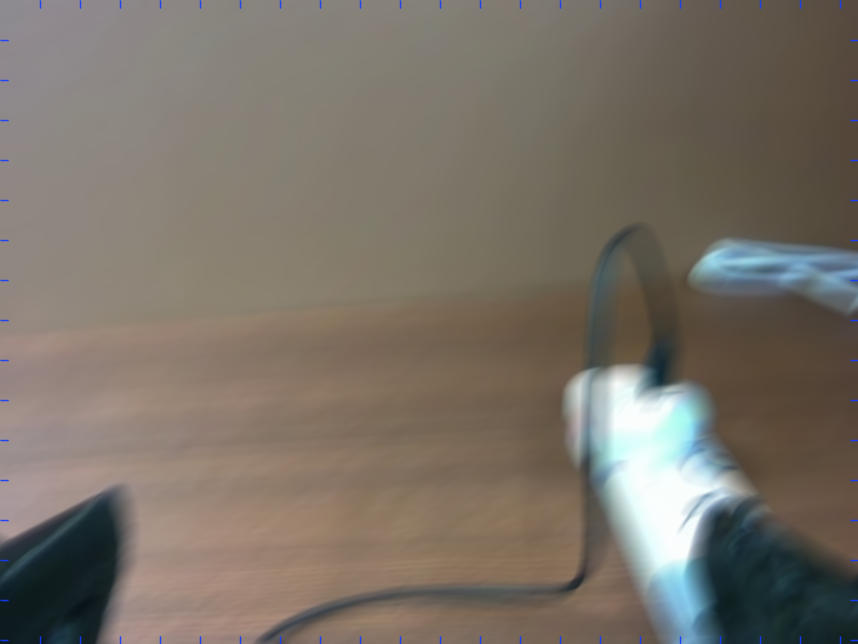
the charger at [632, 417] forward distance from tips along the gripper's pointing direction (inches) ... 8.2
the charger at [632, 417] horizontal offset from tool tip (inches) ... right by 4.8
